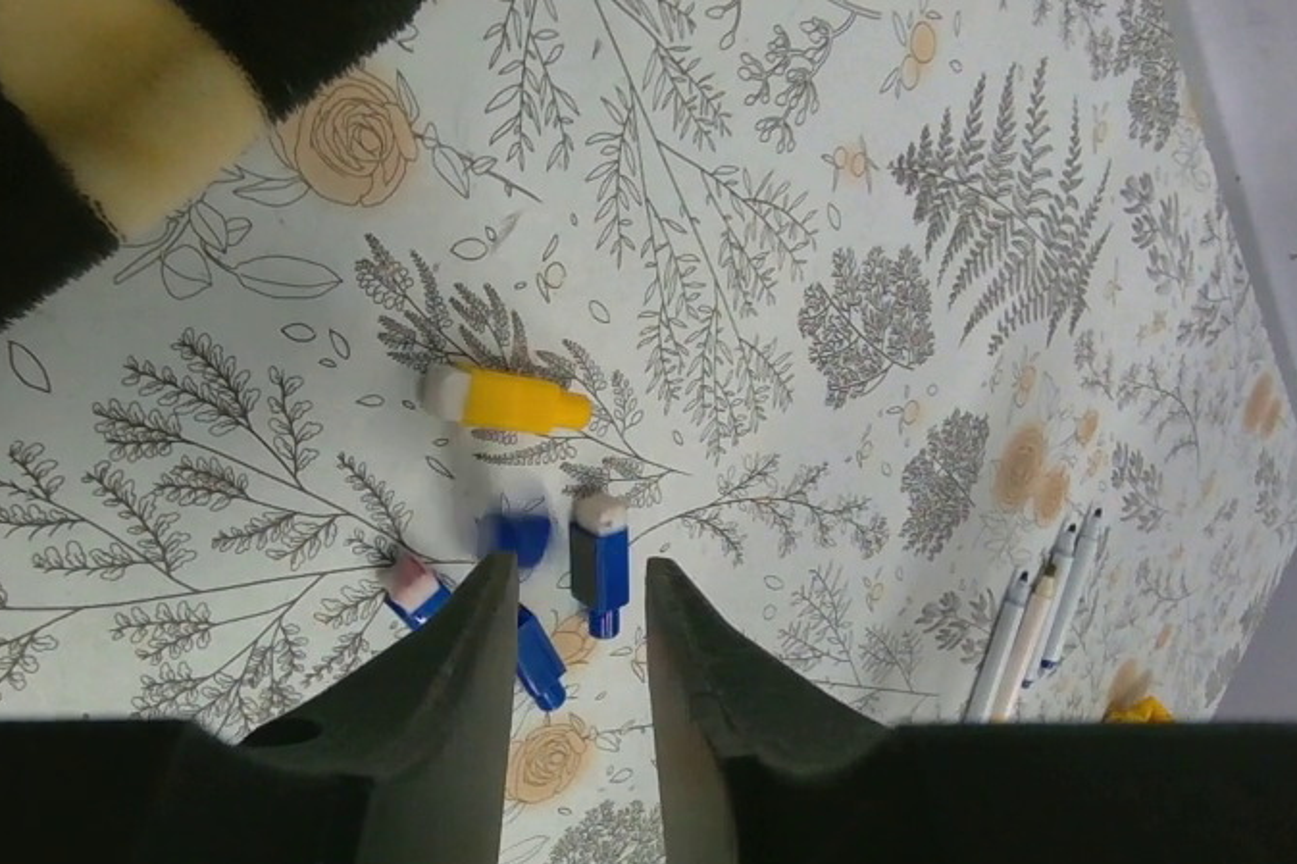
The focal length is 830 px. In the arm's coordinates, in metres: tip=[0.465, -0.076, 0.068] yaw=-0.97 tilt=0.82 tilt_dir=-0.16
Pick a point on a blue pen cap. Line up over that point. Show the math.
Blue pen cap: pixel (541, 668)
Where the gripper would land: (434, 483)
Gap right in the picture ≈ 0.022 m
Gap up in the picture ≈ -0.053 m
Picture right, in the arm's axes = (cos(yaw), sin(yaw)) = (cos(-0.97), sin(-0.97)) = (0.565, -0.825)
Picture up, in the arm's axes = (-sin(yaw), cos(yaw)) = (0.825, 0.565)
Move = gap right * picture right + gap up * picture up = 0.022 * (0.565, -0.825) + (-0.053) * (0.825, 0.565) = (-0.031, -0.048) m
Goal = tip + move = (0.465, -0.076) + (-0.031, -0.048) = (0.434, -0.124) m
Length of the move = sqrt((-0.031)^2 + (-0.048)^2) = 0.057 m
Lined up before moving (within 0.02 m)? 0.057 >= 0.02, so no
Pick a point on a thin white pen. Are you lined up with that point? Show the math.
Thin white pen: pixel (1095, 530)
Where the gripper would land: (434, 483)
Gap right in the picture ≈ 0.357 m
Gap up in the picture ≈ -0.092 m
Picture right, in the arm's axes = (cos(yaw), sin(yaw)) = (cos(-0.97), sin(-0.97)) = (0.565, -0.825)
Picture up, in the arm's axes = (-sin(yaw), cos(yaw)) = (0.825, 0.565)
Move = gap right * picture right + gap up * picture up = 0.357 * (0.565, -0.825) + (-0.092) * (0.825, 0.565) = (0.126, -0.347) m
Goal = tip + move = (0.465, -0.076) + (0.126, -0.347) = (0.591, -0.423) m
Length of the move = sqrt(0.126^2 + (-0.347)^2) = 0.369 m
Lined up (within 0.02 m)? 0.369 >= 0.02, so no
